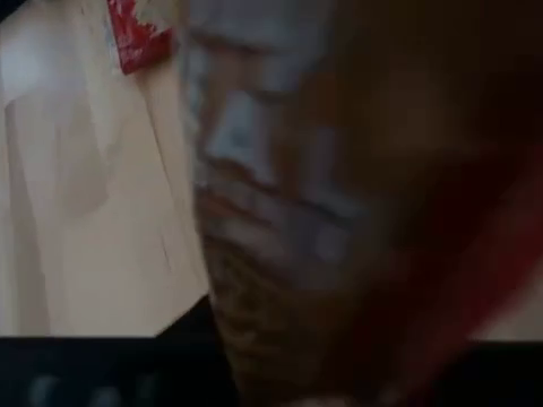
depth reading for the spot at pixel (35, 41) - 335 millimetres.
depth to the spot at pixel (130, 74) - 272 millimetres.
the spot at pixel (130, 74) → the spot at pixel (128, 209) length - 110 millimetres.
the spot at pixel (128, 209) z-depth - 234 millimetres.
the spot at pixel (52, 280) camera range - 239 millimetres.
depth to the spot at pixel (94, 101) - 278 millimetres.
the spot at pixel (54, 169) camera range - 272 millimetres.
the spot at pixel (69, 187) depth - 260 millimetres.
